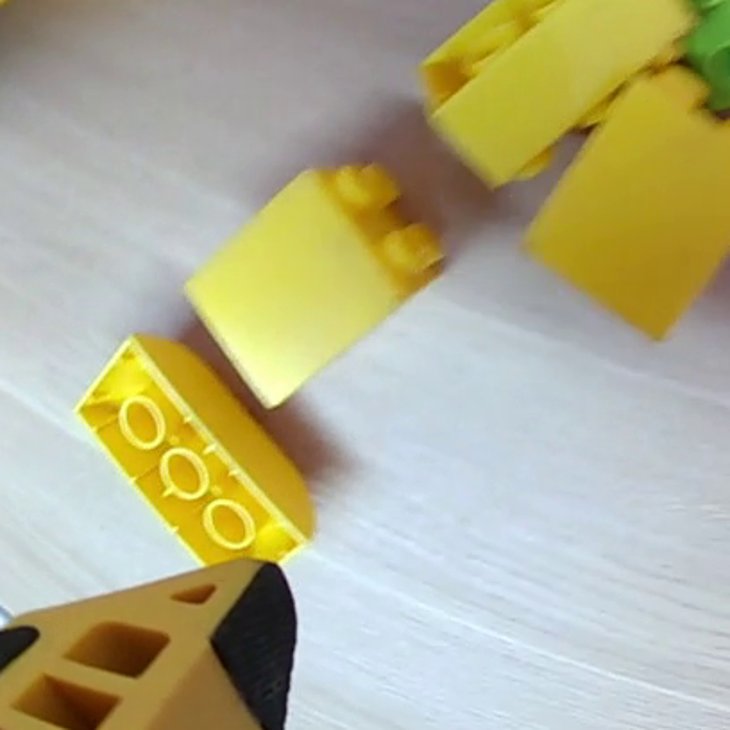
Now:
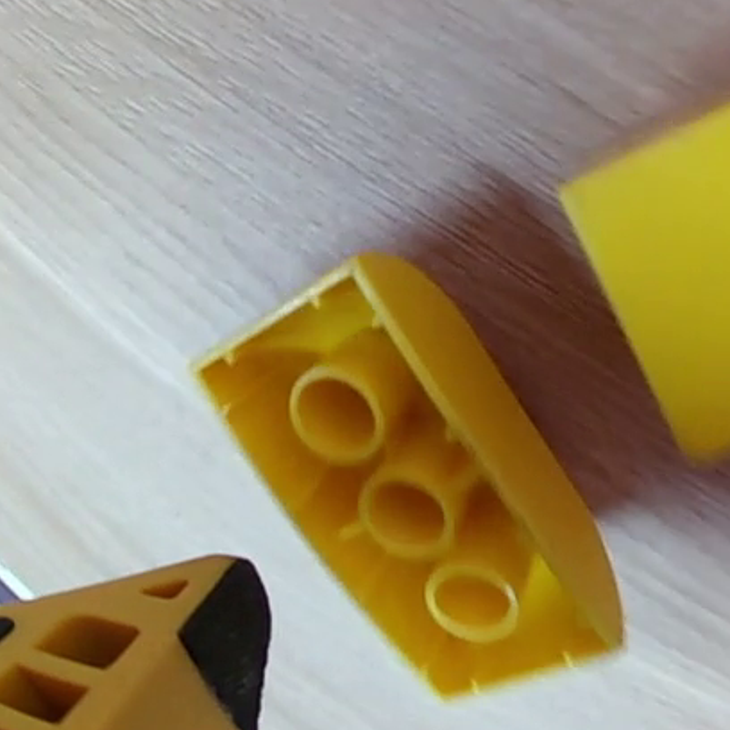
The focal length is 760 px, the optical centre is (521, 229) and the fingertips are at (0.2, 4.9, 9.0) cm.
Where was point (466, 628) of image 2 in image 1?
[230, 543]
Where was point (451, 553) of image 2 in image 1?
[211, 495]
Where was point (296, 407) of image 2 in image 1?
[123, 421]
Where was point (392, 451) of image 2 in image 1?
[171, 439]
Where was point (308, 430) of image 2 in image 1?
[131, 433]
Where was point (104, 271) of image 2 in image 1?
[38, 379]
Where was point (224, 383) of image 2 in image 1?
[91, 415]
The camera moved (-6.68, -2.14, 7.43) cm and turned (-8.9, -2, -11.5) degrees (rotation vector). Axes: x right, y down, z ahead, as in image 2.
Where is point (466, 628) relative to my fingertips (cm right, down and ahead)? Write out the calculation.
Match in image 1: (230, 543)
Lens distortion: small
Without the rotation = (230, 543) rotated by (8.9, 2, 11.5) degrees = (230, 353)
Disparity in y = 353 - 628 = -275 px
Pixels from centre = 353 - 229 = 124 px
Depth = (focal length * move down - pixels from centre * move ahead) / disparity = (760 * (-2.14) - 124 * 7.43) / (-275) = (-1626.4 - 921.32) / (-275) = -2547.72 / (-275) = 9.3 cm
Right of the camera: about -0.8 cm
Down from the camera: about 5.5 cm
From the fingertips = (right, down, depth) - fingertips = (-0.8, 5.5, 9.3) - (0.2, 4.9, 9.0) = (-1.0, 0.6, 0.3) cm
Would the fingertips close on that exact spot? yes
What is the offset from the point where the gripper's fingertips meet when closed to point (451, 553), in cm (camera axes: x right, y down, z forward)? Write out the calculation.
Match in image 1: (211, 495)
Lens distortion: small
Without the rotation = (211, 495) rotated by (8.9, 2, 11.5) degrees = (219, 306)
Disparity in y = 306 - 553 = -247 px
Pixels from centre = 306 - 229 = 77 px
Depth = (focal length * move down - pixels from centre * move ahead) / disparity = (760 * (-2.14) - 77 * 7.43) / (-247) = (-1626.4 - 572.11) / (-247) = -2198.51 / (-247) = 8.9 cm
Right of the camera: about -0.9 cm
Down from the camera: about 4.1 cm
From the fingertips = (right, down, depth) - fingertips = (-0.9, 4.1, 8.9) - (0.2, 4.9, 9.0) = (-1.1, -0.8, -0.1) cm
Would the fingertips close on that exact spot? yes
